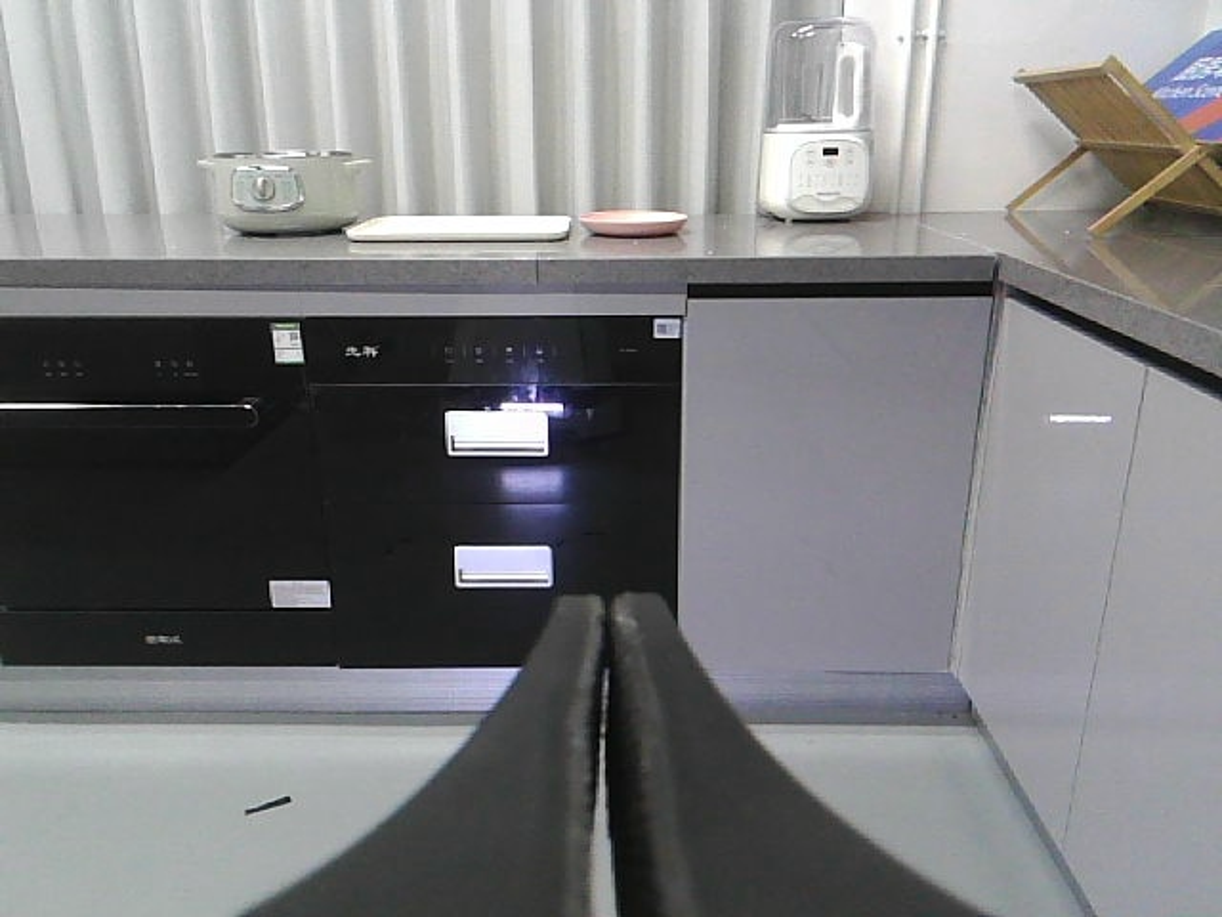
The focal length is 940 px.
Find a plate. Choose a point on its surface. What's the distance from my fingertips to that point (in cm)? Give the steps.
Where the fingertips would meet: pixel (610, 664), depth ≈ 12.0 cm
Plate: pixel (634, 224), depth ≈ 160.0 cm
Ahead = object depth - fingertip depth = 160.0 - 12.0 = 148.0 cm
Right of the fingertips ≈ 4.2 cm
Down from the fingertips ≈ -37.6 cm
Straight-line distance = √(ahead² + right² + down²) = √(148.0² + 4.2² + (-37.6)²) = 152.8 cm
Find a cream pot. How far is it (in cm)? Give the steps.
Location: (270, 191)
Edge pixels: (284, 151), (284, 232)
Apparent size = 232 - 151 = 81 px
Actual size ≈ 13.3 cm
Depth = focal length · actual size / apparent size = 940 · 13.3 / 81 = 154.3 cm
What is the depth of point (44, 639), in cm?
164.8
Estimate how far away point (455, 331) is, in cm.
145.5
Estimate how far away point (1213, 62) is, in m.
1.711
